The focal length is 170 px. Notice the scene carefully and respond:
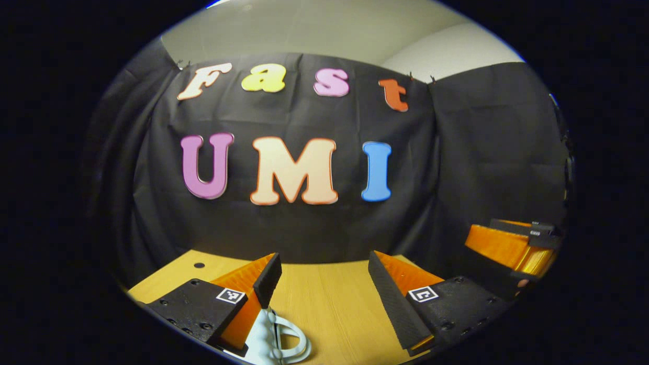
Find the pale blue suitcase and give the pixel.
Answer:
(264, 342)

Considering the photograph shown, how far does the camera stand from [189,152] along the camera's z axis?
1.783ft

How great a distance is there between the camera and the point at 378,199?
71.8cm

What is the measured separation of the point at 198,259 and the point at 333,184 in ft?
2.382

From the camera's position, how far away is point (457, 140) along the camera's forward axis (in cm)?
68.1

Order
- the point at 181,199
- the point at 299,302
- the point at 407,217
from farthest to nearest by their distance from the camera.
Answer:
the point at 407,217 > the point at 181,199 > the point at 299,302

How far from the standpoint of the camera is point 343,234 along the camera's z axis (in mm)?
709

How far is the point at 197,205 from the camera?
0.574 metres

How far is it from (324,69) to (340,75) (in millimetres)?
87

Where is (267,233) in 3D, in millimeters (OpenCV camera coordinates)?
(-241, 244, 645)

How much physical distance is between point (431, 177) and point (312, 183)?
0.642 m

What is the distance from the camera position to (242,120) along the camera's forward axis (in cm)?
58.4

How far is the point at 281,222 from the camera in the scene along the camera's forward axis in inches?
25.74

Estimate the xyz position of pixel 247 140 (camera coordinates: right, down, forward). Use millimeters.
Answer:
(-305, -191, 597)

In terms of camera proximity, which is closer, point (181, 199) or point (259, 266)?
point (259, 266)

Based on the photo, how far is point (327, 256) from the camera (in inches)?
27.81

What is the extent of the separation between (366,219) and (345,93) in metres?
0.658

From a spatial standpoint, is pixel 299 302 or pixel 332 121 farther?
pixel 332 121
